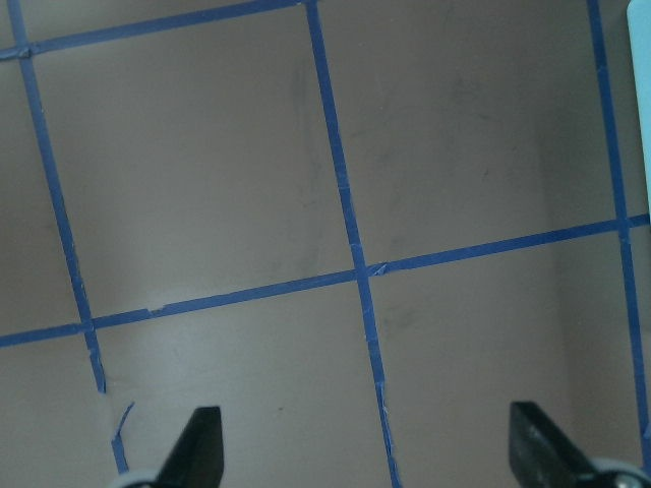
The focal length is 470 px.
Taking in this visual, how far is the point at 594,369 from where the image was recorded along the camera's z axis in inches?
17.09

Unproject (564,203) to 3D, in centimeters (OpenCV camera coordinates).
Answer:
(20.8, -3.5, 41.5)

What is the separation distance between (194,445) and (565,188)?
39.3 cm

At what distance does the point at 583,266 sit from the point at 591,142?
0.109 m

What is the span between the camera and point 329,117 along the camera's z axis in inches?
15.79

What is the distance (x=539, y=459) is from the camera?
123 mm

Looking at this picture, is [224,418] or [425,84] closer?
[425,84]

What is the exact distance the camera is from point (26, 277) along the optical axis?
41.1 centimetres

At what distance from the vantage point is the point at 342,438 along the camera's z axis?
0.436 metres

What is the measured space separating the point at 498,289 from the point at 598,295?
0.092 metres

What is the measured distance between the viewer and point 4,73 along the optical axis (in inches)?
15.37

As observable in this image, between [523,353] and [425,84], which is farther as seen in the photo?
[523,353]

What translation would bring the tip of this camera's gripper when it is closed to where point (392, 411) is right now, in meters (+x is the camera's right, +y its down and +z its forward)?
(0.047, 0.096, 0.274)

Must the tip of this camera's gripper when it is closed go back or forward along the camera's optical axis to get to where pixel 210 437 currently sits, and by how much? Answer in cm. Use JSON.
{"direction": "back", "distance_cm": 2.9}

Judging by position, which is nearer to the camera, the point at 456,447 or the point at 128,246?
the point at 128,246

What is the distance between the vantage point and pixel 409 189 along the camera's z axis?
1.345ft

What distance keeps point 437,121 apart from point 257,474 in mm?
357

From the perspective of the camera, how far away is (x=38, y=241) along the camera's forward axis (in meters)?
0.408

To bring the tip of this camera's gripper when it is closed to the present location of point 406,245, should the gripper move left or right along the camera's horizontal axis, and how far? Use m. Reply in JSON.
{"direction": "right", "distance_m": 0.057}

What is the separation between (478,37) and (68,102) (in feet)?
1.140

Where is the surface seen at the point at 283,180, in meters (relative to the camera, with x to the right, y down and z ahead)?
(-0.038, -0.055, 0.406)

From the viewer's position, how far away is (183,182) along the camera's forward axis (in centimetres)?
40.4

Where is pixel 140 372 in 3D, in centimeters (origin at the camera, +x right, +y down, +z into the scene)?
(-16.7, 11.5, 42.4)

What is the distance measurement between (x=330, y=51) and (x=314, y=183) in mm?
110

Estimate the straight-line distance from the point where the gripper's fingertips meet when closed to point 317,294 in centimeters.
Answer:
26.0
